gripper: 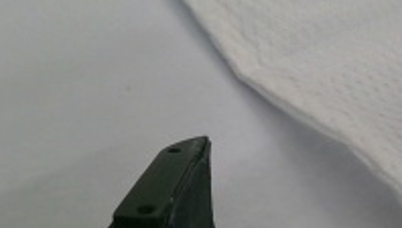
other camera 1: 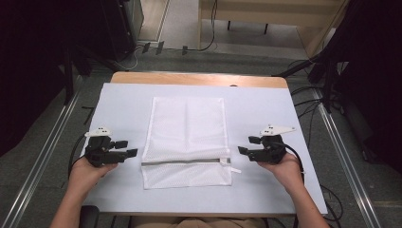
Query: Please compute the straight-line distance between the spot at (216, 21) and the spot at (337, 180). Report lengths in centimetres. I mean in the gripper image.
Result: 8 centimeters
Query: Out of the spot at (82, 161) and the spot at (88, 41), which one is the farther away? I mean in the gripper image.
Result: the spot at (88, 41)
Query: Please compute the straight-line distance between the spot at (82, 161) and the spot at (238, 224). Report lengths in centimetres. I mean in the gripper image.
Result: 6 centimeters
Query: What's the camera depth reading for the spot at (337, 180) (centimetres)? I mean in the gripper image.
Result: 16 centimeters
